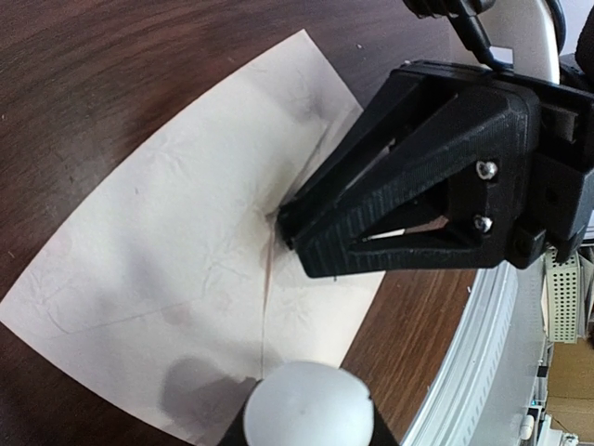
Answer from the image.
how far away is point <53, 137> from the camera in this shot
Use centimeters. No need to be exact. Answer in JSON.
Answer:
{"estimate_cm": 6}
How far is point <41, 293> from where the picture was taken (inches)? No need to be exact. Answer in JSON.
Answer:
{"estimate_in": 2}
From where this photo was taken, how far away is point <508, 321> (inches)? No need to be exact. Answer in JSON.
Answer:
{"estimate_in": 12}
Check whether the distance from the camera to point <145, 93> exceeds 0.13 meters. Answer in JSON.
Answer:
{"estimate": false}
